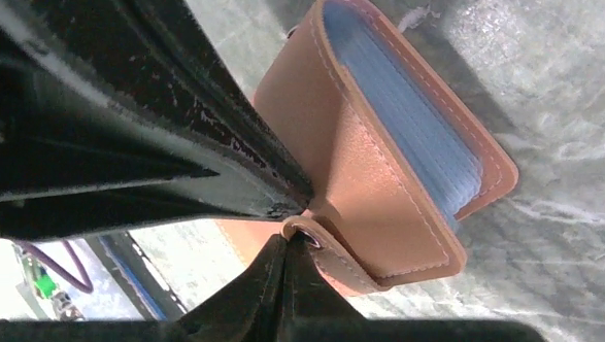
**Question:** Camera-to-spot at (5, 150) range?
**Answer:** 4 inches

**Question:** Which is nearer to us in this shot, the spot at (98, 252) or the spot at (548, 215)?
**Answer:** The spot at (548, 215)

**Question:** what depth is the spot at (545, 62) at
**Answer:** 4 inches

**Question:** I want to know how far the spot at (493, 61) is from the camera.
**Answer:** 4 inches

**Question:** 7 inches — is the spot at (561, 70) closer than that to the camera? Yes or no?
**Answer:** Yes

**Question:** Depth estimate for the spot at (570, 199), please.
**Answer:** 4 inches

